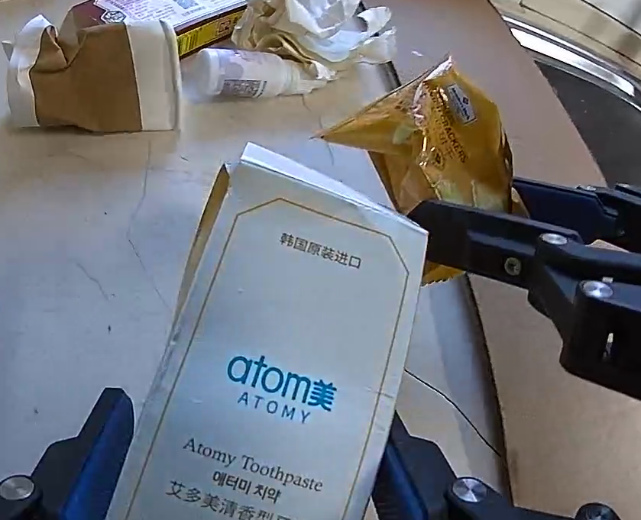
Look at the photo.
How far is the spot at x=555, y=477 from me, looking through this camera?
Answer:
About 0.176 metres
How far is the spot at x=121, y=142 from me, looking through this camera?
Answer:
About 0.203 metres
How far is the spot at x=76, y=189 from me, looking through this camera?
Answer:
About 0.184 metres
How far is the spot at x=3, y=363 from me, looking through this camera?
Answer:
About 0.141 metres
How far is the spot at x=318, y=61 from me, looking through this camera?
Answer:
About 0.245 metres
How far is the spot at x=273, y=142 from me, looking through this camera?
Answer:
About 0.228 metres
